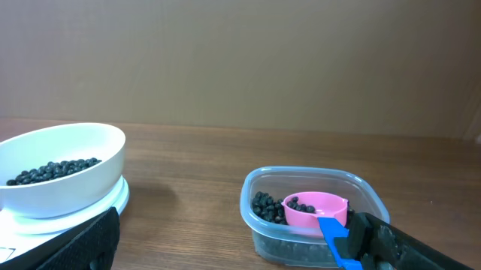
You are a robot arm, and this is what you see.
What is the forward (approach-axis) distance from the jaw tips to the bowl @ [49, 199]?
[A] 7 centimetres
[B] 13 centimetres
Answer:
[B]
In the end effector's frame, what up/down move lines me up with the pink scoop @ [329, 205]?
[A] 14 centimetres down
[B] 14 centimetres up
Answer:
[A]
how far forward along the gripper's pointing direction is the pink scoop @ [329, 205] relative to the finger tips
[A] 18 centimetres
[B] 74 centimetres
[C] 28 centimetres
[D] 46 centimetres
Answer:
[A]
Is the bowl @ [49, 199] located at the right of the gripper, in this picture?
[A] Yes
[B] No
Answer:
[B]
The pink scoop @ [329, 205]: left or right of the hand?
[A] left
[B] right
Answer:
[B]
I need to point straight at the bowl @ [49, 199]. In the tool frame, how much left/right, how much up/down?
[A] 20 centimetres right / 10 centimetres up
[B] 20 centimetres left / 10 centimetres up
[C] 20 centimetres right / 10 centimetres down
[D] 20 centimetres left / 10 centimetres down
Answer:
[D]
